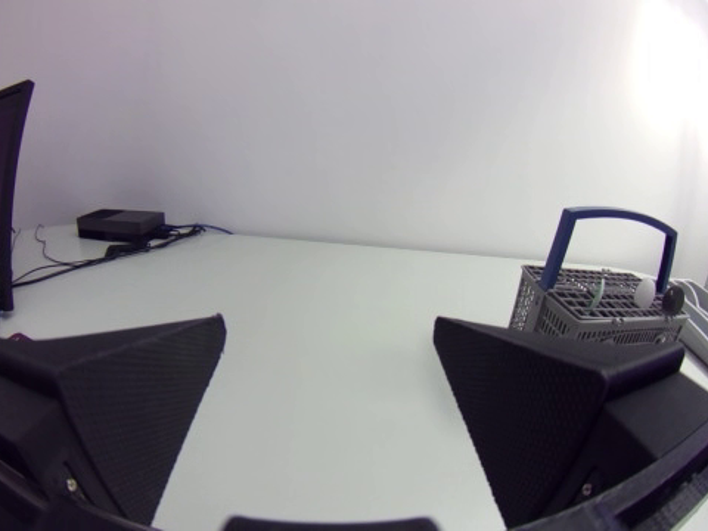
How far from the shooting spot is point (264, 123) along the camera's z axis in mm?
717

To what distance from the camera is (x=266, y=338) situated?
1.356 feet

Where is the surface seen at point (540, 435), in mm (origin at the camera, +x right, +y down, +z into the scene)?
(38, 35, 54)

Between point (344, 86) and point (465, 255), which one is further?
point (465, 255)

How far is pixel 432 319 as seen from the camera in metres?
0.493

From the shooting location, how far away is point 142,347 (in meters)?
0.059

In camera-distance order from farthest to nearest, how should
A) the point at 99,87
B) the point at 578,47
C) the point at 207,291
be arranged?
the point at 99,87 > the point at 578,47 > the point at 207,291

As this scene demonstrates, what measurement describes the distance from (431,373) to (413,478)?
0.151m

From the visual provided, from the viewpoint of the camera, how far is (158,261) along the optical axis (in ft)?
1.964

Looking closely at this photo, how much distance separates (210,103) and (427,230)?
62.4 cm

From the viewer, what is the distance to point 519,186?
0.749 metres

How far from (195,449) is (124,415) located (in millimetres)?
242

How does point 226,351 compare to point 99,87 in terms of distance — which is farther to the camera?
point 99,87

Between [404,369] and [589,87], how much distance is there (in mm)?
856

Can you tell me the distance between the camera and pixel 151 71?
2.159ft

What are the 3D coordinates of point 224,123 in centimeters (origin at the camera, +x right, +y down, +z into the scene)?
(-31.2, -34.5, 71.7)

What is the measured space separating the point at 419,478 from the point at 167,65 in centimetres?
97.2

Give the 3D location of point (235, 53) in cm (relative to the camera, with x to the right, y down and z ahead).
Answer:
(-28.0, -50.7, 65.0)

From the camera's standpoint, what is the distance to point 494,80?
65.5cm

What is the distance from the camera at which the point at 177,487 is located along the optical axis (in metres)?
0.193

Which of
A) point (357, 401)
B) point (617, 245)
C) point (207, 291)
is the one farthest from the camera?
point (617, 245)

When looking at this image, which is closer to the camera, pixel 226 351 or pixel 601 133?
pixel 226 351

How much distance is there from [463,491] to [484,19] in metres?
0.882
